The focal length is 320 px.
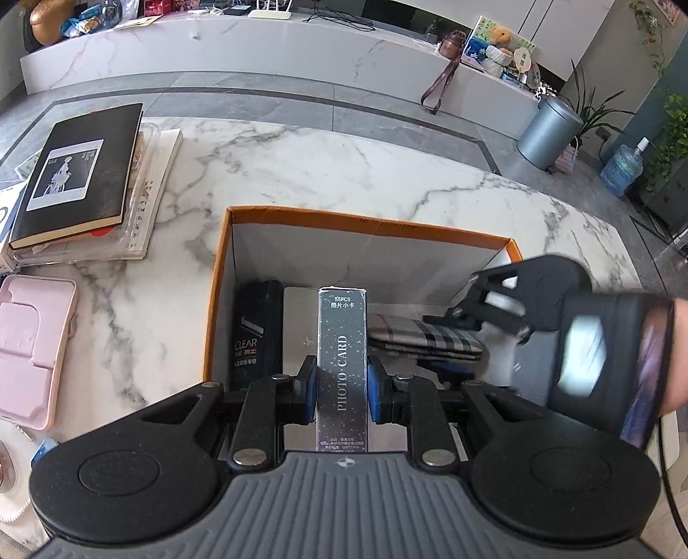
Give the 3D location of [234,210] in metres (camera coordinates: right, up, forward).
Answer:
(-0.062, 0.043, 0.173)

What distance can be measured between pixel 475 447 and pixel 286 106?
4.190 feet

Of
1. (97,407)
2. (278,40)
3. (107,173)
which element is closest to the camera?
(97,407)

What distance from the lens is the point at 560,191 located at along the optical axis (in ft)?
4.346

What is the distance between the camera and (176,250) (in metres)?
0.268

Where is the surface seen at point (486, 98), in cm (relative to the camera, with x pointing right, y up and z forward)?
(70.2, 92.0, 127.4)

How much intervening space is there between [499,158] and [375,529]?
5.128 ft

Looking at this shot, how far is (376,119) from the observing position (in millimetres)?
1176

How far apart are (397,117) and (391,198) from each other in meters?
1.069

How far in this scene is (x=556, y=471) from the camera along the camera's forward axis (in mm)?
46

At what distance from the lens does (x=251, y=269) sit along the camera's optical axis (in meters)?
0.225

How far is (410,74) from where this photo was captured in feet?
3.981

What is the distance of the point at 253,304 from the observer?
228mm

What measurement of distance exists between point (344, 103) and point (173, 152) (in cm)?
107.0

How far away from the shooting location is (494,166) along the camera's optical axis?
4.028 ft

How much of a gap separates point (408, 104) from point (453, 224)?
1.238 m

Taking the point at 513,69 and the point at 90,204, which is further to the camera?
the point at 513,69

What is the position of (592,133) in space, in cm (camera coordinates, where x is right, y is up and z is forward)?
(170.4, 104.3, 152.5)

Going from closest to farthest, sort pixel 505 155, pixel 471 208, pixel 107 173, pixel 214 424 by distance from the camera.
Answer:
pixel 214 424, pixel 107 173, pixel 471 208, pixel 505 155

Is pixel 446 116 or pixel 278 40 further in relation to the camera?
pixel 446 116

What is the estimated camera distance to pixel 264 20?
0.970m

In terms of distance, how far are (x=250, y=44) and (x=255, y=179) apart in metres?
1.218

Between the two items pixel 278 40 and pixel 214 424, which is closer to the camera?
pixel 214 424
